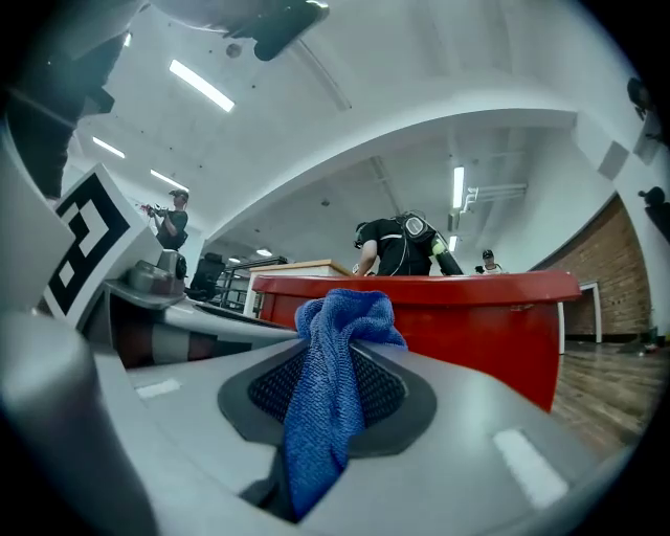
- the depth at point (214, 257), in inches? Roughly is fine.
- 96 inches
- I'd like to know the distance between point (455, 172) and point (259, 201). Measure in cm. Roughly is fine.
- 342 centimetres
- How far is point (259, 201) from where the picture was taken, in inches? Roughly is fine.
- 99 inches
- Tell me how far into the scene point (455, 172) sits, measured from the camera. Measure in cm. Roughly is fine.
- 205 centimetres
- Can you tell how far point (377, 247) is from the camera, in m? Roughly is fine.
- 1.10 metres
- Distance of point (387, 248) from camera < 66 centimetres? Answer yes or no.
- No
